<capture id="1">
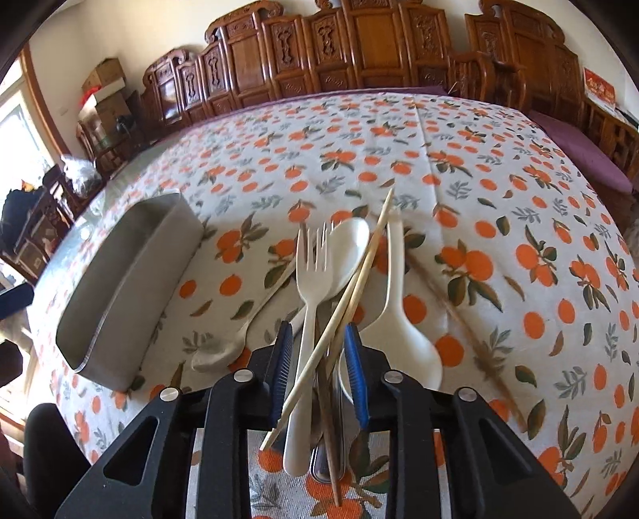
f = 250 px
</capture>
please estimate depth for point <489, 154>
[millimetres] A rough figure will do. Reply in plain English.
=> About 245 millimetres.
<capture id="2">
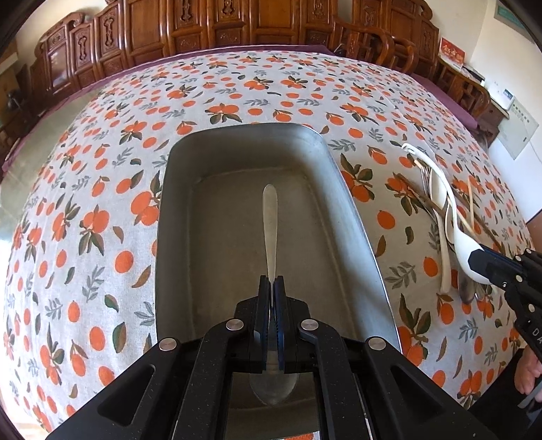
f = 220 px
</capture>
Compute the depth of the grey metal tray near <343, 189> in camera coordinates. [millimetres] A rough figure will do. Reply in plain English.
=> Looks like 138 millimetres.
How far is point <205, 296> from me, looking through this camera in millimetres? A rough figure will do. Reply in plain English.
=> About 145 millimetres from the camera.
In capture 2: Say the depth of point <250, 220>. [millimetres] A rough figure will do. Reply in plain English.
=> Depth: 180 millimetres.
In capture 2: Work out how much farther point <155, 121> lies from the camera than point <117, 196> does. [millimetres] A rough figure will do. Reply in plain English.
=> Around 71 millimetres, I think.
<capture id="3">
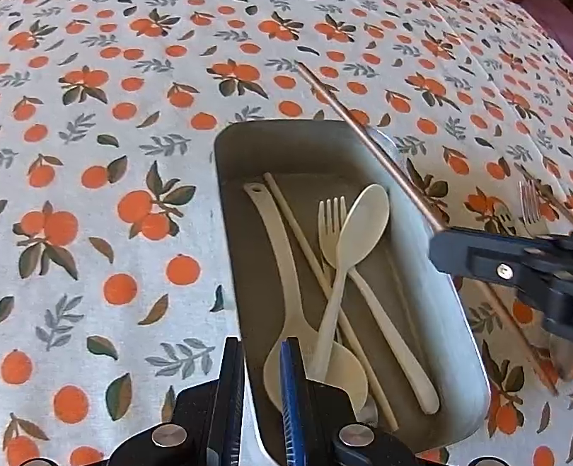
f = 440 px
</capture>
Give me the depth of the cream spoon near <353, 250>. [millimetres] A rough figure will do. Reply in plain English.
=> Around 279 millimetres.
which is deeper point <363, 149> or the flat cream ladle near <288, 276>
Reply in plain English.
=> The farther one is point <363, 149>.
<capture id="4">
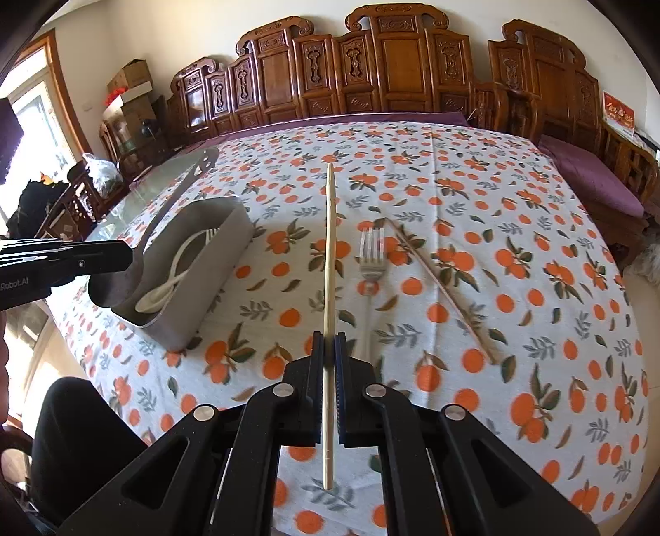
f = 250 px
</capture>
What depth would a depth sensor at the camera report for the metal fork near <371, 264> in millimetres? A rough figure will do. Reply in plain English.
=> The depth is 259 millimetres.
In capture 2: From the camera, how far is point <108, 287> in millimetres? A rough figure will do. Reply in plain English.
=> Estimated at 141 millimetres.
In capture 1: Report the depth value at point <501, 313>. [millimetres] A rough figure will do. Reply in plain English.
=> 131 millimetres from the camera.
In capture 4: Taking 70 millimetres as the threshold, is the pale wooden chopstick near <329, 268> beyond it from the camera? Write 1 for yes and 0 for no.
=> 1
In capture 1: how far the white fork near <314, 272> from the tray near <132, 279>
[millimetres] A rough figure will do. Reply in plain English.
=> ~150 millimetres
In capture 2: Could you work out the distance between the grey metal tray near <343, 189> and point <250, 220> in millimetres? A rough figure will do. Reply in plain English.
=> ~80 millimetres
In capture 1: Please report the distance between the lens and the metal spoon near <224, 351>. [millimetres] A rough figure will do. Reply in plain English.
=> 160 millimetres from the camera.
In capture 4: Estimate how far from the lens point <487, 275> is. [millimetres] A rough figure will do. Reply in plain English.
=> I'd say 222 millimetres.
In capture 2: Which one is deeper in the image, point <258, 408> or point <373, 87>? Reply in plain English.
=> Point <373, 87> lies farther out.
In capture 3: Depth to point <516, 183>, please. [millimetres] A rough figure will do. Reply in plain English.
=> Point <516, 183> sits about 374 millimetres away.
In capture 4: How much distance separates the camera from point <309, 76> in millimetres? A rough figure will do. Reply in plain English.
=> That's 1052 millimetres.
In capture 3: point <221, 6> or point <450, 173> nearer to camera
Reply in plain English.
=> Closer: point <450, 173>
